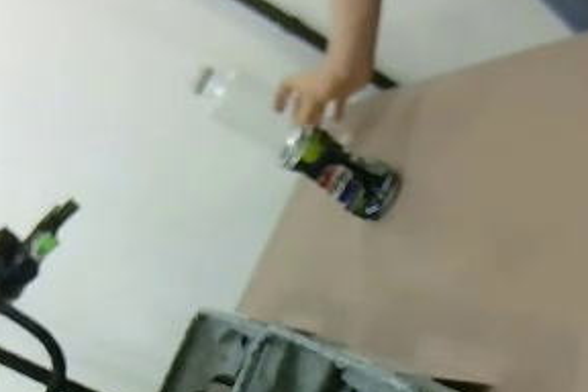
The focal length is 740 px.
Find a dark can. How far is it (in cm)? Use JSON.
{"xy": [362, 184], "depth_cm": 80.6}
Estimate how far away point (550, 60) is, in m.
0.631
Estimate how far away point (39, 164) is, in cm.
161.5
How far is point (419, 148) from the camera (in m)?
0.812
